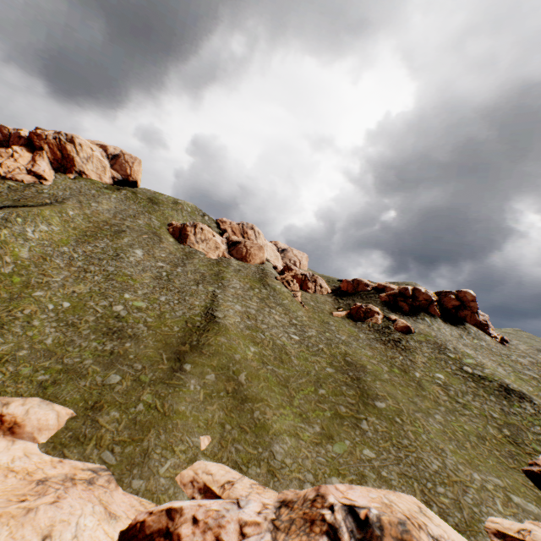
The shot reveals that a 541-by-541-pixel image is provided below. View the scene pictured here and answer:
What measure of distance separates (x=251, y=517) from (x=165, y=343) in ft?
71.1

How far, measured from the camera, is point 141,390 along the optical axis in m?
23.9

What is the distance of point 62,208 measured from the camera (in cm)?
5172

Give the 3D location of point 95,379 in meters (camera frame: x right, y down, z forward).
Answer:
(-15.70, 9.85, 24.33)

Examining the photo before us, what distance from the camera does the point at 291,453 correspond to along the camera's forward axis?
70.3 ft

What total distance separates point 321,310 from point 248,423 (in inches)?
1316

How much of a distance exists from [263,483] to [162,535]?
866cm

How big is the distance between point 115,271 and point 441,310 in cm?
6327

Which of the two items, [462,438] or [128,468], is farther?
[462,438]

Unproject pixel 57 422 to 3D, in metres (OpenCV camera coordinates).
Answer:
(-15.23, 10.87, 19.38)

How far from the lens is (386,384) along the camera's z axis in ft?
109

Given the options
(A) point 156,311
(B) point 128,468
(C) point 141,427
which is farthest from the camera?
(A) point 156,311

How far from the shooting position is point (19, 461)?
15945mm

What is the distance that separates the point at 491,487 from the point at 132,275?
48708mm

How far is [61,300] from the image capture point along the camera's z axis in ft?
110

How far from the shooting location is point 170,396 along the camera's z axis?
78.8 ft

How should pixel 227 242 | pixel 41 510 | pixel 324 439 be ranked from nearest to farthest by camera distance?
pixel 41 510 < pixel 324 439 < pixel 227 242

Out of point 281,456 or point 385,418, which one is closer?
point 281,456

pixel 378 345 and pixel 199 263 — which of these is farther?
pixel 199 263

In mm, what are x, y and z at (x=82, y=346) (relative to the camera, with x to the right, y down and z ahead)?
(-19545, 7862, 28109)

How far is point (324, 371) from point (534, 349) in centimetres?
6827

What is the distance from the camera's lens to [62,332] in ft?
95.6

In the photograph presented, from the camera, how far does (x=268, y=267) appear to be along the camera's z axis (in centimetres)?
6656
